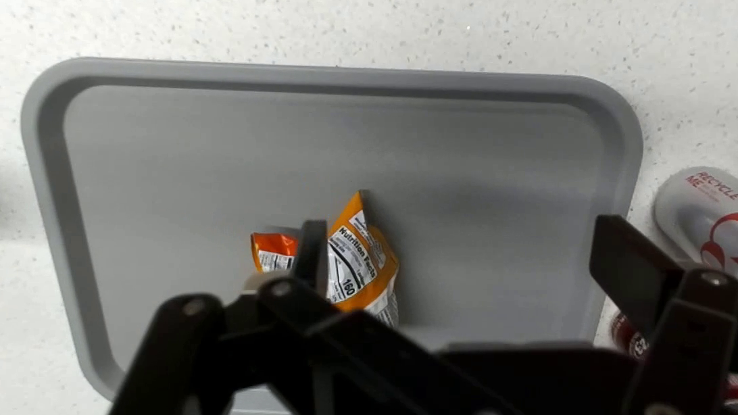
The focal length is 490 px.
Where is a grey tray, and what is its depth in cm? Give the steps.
Pixel: (190, 154)
Edge pixels: (47, 234), (639, 162)
Span in pixels = √((639 - 47)² + (234 - 162)²) = 596 px
Actual span ≈ 42.1 cm
Depth = focal length × actual span / span in pixels = 490 × 42.1 / 596 = 34.6 cm
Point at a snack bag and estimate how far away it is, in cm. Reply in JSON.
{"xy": [361, 257], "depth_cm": 32.4}
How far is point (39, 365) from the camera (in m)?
0.43
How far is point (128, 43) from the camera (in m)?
0.32
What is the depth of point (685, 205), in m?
0.33
